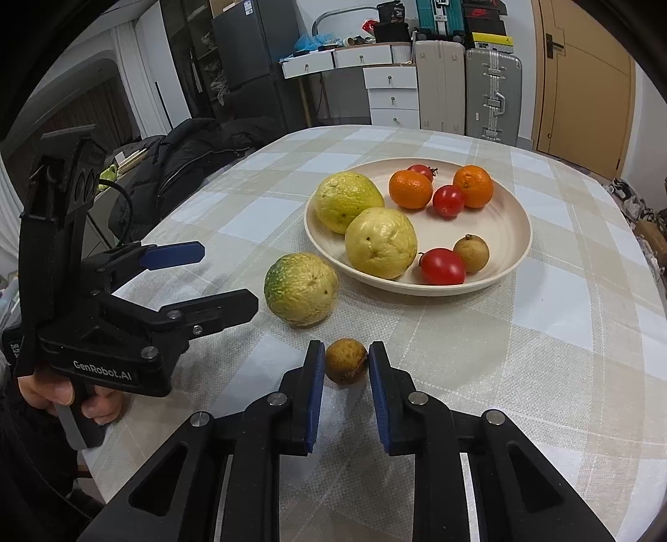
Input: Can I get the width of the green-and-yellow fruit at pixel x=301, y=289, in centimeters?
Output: I'd put it at 4.5cm.
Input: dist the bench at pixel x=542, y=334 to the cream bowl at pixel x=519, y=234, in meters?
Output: They're about 0.087m apart.
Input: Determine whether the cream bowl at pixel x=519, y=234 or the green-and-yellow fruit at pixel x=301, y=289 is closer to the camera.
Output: It looks like the green-and-yellow fruit is nearer.
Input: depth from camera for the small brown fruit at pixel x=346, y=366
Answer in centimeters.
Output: That's 11.9cm.
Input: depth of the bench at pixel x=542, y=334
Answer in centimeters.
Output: About 13.3cm.
